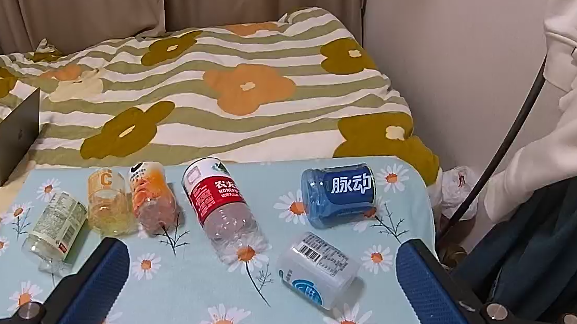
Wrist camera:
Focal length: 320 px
In this wrist-camera shot, is the green-label cup seen at <57, 225> to the right or the left of the red-label cup seen at <223, 207>? -> left
Would a person carrying the blue cup seen at <338, 196> over to the red-label cup seen at <223, 207> have to move it toward the right or the left side of the photo? -> left
Can you tell me if the orange cup seen at <153, 196> is right or left of the blue cup seen at <338, 196> in this shot? -> left
